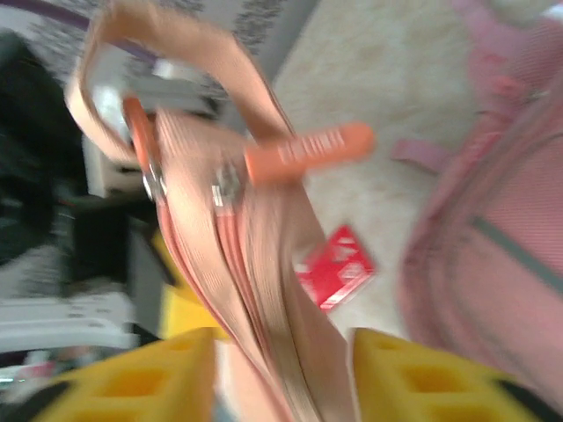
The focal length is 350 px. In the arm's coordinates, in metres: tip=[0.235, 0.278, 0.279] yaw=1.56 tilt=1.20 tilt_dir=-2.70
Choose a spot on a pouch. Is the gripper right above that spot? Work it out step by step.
Pouch: pixel (255, 281)
Where the gripper would land: (558, 389)
Offset right in the picture ≈ -0.010 m
Offset up in the picture ≈ 0.020 m
Picture right, in the arm's axes = (cos(yaw), sin(yaw)) = (cos(1.56), sin(1.56)) = (0.011, 1.000)
Picture up, in the arm's axes = (-sin(yaw), cos(yaw)) = (-1.000, 0.011)
Move = offset right · picture right + offset up · picture up = -0.010 · (0.011, 1.000) + 0.020 · (-1.000, 0.011) = (-0.020, -0.010) m
Target = tip + move = (0.235, 0.278) + (-0.020, -0.010) = (0.215, 0.268) m
Length of the move = √((-0.020)² + (-0.010)²) = 0.022 m
Lined up (within 0.02 m)? 0.022 ≥ 0.02, so no
